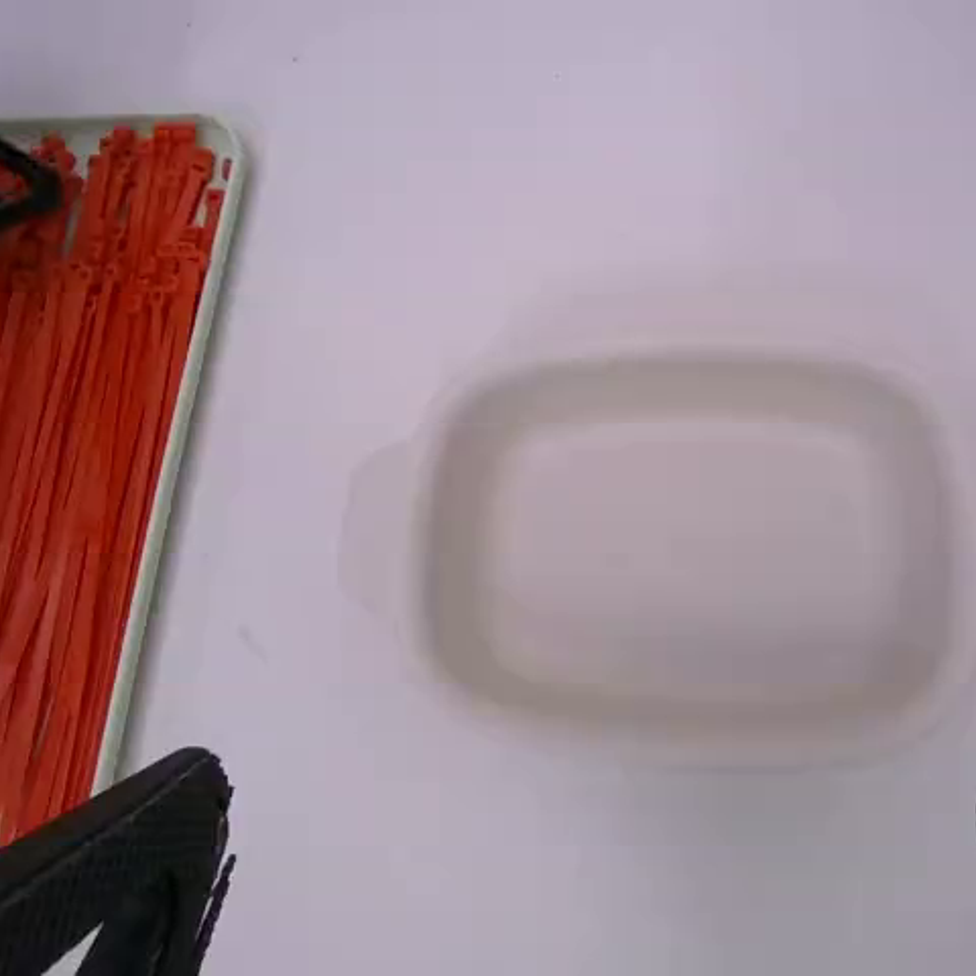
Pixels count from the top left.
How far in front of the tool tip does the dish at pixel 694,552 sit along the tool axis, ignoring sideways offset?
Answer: 19.7 centimetres.
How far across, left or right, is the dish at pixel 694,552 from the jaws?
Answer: 3.3 centimetres to the right.
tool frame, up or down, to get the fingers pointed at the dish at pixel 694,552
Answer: Down.
